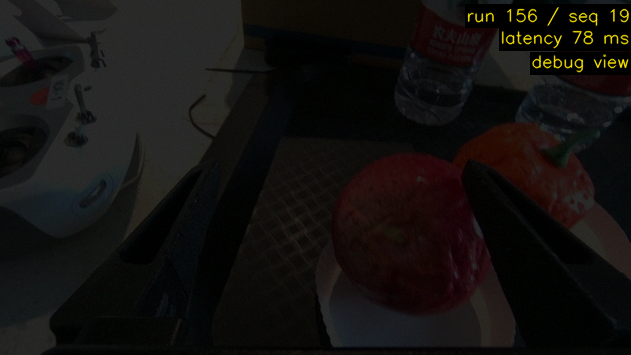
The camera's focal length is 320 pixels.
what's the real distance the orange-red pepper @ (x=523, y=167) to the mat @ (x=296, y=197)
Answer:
My estimate is 141 mm.
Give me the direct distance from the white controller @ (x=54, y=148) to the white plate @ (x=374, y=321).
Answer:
I get 195 mm.
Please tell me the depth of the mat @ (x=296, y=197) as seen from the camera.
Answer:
I'd estimate 229 mm.
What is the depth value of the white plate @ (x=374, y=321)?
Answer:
Looks like 169 mm.
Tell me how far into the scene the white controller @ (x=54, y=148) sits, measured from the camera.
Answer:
The camera is 171 mm from the white controller @ (x=54, y=148).
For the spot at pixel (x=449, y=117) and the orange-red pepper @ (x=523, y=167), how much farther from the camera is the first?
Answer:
The spot at pixel (x=449, y=117) is farther by 121 mm.
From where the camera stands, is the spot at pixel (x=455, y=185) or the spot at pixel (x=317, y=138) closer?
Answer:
Looks like the spot at pixel (x=455, y=185).
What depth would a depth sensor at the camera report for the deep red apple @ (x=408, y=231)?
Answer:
Depth: 127 mm.
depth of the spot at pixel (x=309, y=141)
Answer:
Estimated at 271 mm.
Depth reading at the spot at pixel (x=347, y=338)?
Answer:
That's 161 mm.
